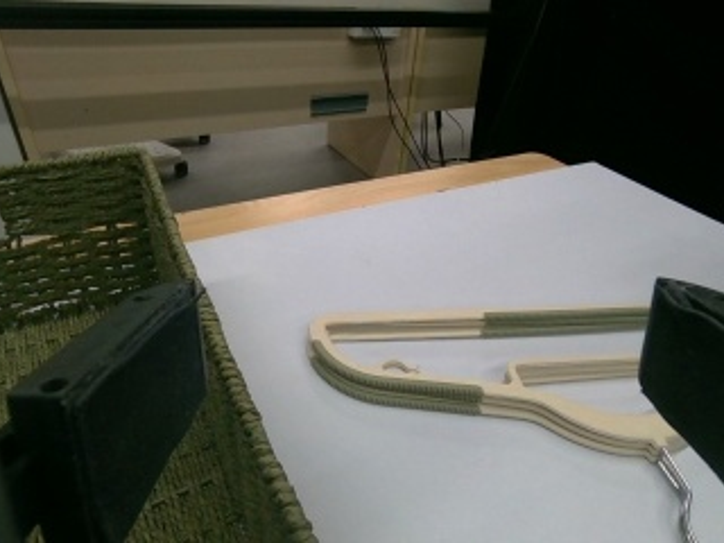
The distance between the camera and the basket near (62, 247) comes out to 34.0 cm.
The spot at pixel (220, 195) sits 181.9 cm from the camera.
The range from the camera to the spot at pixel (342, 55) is 154.3 cm.
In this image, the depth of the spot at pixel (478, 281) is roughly 44.8 cm.
